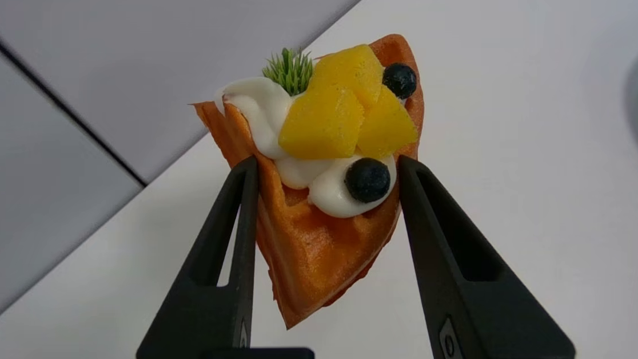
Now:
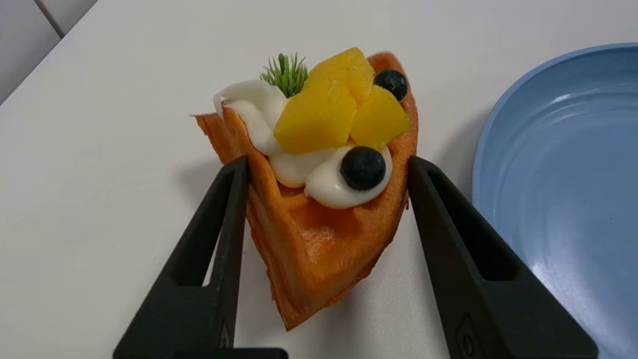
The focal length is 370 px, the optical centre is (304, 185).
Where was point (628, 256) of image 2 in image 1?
out of view
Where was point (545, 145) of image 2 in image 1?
out of view
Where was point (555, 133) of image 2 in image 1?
out of view
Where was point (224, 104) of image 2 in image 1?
moved
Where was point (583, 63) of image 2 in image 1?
out of view
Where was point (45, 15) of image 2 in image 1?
out of view
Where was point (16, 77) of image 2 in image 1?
out of view
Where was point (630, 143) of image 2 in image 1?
out of view
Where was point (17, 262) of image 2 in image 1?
[418, 25]
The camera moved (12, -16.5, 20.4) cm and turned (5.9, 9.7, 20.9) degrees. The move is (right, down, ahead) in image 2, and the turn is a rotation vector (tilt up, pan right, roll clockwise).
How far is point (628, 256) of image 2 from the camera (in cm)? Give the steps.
In image 1: out of view, so can't triangulate
Depth by eye ~ 15.2 cm
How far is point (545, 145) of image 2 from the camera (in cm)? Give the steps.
In image 1: out of view, so can't triangulate
Depth by eye ~ 17.6 cm
